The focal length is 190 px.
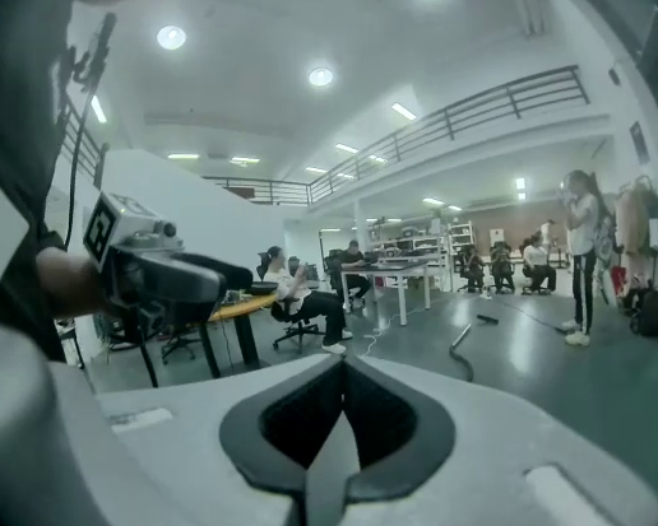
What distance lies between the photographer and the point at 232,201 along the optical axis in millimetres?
3681

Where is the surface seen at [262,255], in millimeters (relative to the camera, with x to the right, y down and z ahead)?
(-765, -85, 2155)

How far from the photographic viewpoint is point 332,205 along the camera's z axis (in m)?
5.371

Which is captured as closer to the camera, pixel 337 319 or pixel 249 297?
pixel 249 297

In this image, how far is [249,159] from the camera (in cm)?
680.0

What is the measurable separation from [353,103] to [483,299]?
5.564 m

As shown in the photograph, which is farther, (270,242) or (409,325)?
(270,242)

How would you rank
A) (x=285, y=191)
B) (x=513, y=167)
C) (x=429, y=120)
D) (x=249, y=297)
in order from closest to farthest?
(x=249, y=297) → (x=513, y=167) → (x=429, y=120) → (x=285, y=191)

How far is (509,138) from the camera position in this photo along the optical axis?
6.087 ft

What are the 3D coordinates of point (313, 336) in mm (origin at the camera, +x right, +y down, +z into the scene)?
(-205, 923, 2327)

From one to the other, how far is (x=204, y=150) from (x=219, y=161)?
82.7 cm

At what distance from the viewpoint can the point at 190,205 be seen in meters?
3.044

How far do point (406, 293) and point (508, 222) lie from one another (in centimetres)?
496.1

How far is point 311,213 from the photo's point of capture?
6138 mm

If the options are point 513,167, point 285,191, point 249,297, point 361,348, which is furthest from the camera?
point 285,191

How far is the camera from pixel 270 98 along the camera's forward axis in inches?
159.12

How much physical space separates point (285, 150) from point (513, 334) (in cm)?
808.0

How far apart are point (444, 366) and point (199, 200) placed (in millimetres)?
4328

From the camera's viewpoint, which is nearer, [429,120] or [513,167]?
[513,167]

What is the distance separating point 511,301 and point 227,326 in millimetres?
4496

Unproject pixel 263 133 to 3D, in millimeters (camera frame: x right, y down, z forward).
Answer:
(-2226, -4254, 5499)

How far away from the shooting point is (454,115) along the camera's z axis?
97.84 inches

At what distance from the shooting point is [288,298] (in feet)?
6.332
